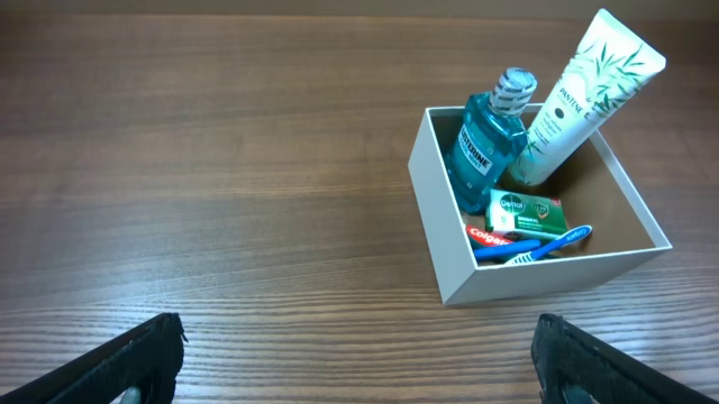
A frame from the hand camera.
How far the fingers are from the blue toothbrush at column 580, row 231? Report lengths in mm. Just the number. 385
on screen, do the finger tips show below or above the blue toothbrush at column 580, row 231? below
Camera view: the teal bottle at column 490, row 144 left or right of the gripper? right
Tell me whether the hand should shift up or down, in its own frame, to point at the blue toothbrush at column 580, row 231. down
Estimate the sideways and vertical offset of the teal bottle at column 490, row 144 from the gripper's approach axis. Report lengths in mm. 125 to the right, 31 down
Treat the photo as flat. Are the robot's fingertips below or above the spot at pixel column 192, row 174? below
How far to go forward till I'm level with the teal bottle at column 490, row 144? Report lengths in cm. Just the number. 26.8
